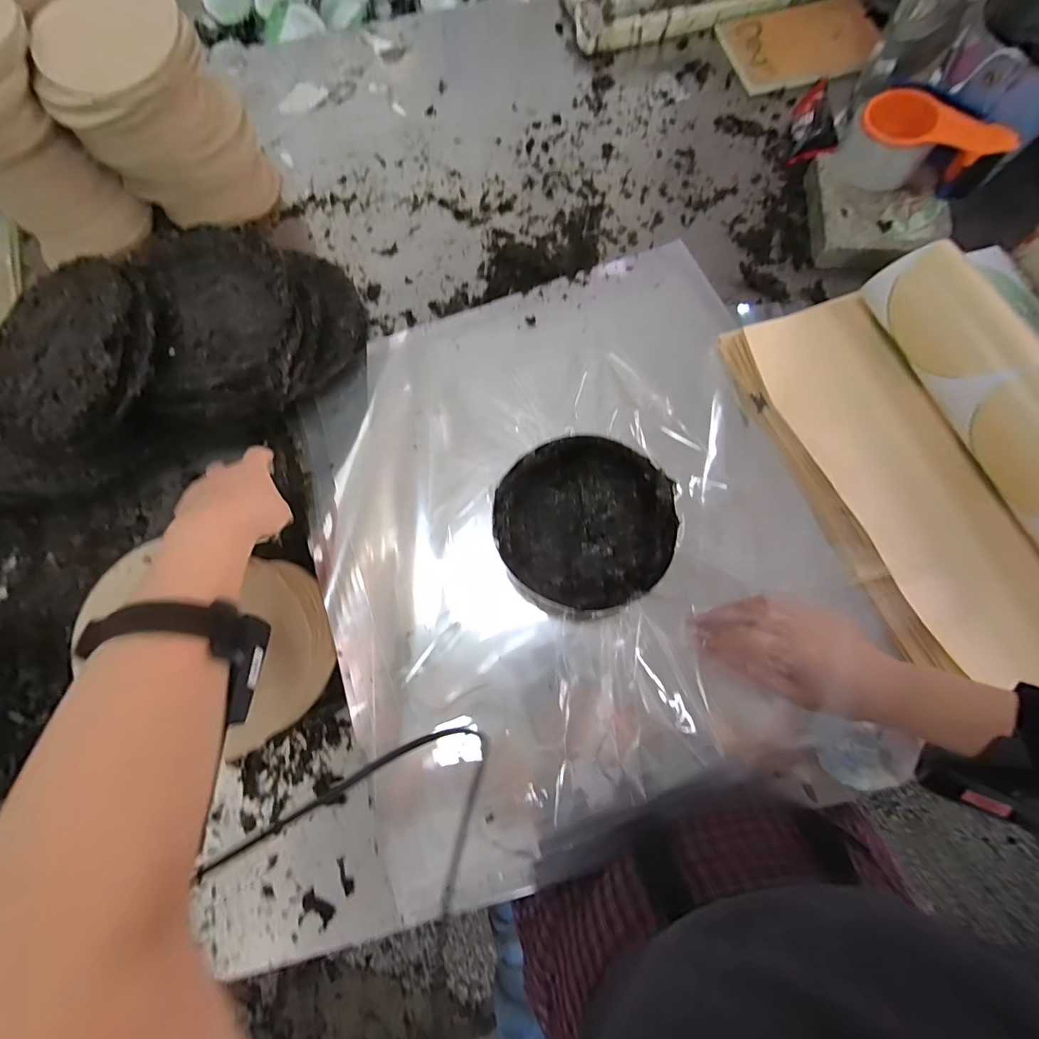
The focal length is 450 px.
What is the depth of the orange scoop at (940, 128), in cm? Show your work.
Edge pixels: (874, 96), (1005, 154)
Actual size: about 15.8 cm
Size in the image = sqrt((1005 - 874)^2 + (154 - 96)^2) = 143 px
Distance = focal length * actual size / size in the image = 450 * 15.8 / 143 = 49.7 cm
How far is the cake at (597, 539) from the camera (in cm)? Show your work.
Edge pixels: (491, 527), (679, 527)
Actual size: about 18.2 cm
Size in the image = 679 - 491 = 188 px
Distance = focal length * actual size / size in the image = 450 * 18.2 / 188 = 43.6 cm
